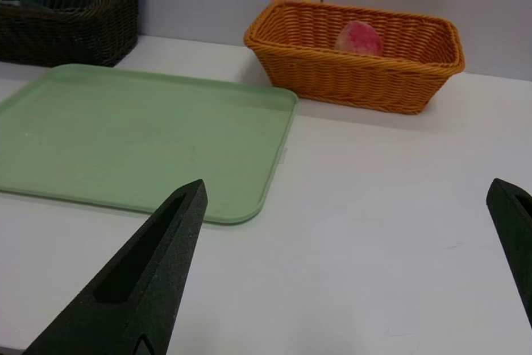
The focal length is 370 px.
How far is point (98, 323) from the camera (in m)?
0.067
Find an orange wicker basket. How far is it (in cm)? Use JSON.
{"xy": [390, 83], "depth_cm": 48.6}
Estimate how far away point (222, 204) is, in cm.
38.3
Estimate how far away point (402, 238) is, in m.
0.365
